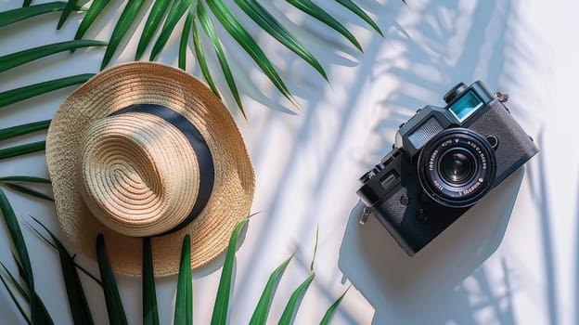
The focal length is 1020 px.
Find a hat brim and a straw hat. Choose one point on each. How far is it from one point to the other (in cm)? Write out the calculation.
Hat brim: at (189, 107), depth ≈ 122.2 cm
Straw hat: at (148, 166), depth ≈ 113.9 cm
Difference in the image plane ≈ 8.0 cm
Depth difference = 122.2 − 113.9 = 8.3 cm
Straight-line distance = √(difference in the image plane² + depth difference²) = √(8.0² + 8.3²) = 11.5 cm
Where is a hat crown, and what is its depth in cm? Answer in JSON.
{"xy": [137, 174], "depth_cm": 115.3}
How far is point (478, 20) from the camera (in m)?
1.252
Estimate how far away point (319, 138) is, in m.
1.261
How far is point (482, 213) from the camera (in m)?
1.237
